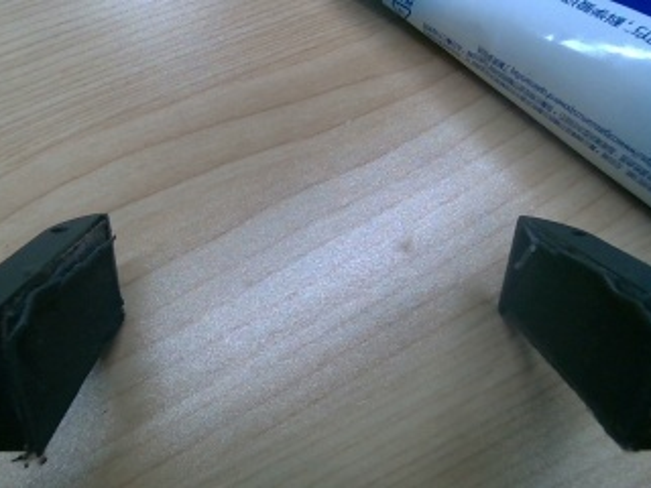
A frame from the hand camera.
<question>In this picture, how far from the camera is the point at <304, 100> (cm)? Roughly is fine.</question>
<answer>Approx. 13 cm</answer>
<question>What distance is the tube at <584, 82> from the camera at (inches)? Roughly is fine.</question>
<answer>Approx. 4 in</answer>
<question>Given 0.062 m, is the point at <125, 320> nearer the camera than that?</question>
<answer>No</answer>
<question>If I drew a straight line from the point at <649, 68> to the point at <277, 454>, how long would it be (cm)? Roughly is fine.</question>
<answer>Approx. 12 cm</answer>
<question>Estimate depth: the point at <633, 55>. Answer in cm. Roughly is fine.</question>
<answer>Approx. 11 cm</answer>
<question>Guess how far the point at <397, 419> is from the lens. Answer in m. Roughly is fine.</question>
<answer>Approx. 0.10 m</answer>
